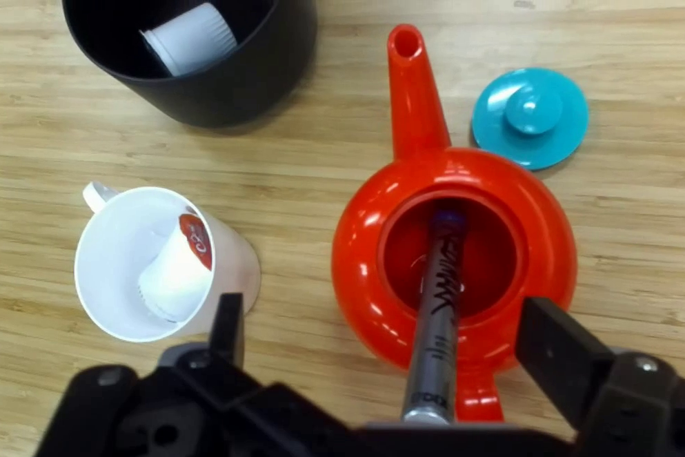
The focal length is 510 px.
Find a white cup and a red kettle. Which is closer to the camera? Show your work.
White cup: pixel (128, 252), depth ≈ 26.5 cm
Red kettle: pixel (518, 255), depth ≈ 19.7 cm
Compare the depths: 19.7 < 26.5
Closer to the camera: red kettle
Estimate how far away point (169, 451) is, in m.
0.115
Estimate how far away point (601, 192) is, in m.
0.264
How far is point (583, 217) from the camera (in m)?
0.265
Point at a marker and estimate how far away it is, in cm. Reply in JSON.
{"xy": [429, 400], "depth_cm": 14.5}
